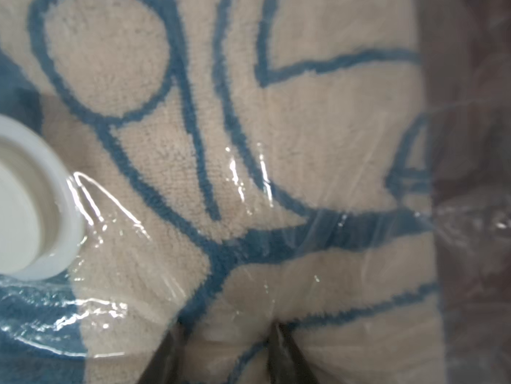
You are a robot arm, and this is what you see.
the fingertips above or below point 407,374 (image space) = above
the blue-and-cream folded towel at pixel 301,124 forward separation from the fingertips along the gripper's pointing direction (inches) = 0.7
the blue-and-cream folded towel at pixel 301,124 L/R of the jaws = right
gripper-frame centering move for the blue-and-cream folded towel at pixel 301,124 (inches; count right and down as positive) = 0.9, -2.8
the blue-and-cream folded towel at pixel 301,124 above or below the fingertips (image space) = above
